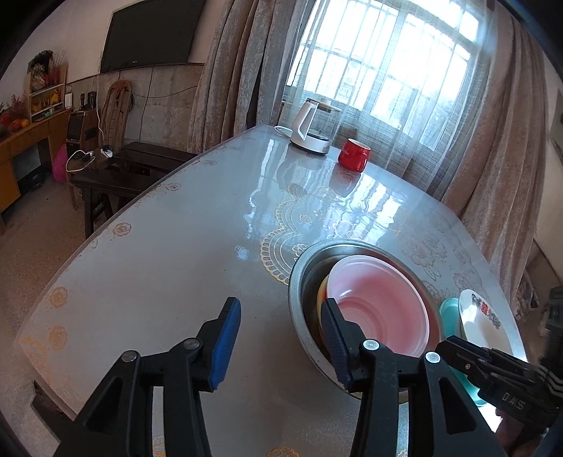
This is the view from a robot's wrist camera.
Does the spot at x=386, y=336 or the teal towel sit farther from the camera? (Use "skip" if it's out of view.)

skip

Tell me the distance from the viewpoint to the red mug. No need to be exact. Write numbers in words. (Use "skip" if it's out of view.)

five hundred seventy millimetres

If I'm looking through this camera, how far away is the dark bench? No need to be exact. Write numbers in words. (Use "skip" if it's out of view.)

one thousand forty-six millimetres

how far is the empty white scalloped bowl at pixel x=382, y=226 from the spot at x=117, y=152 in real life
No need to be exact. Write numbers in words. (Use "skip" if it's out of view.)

skip

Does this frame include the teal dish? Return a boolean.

true

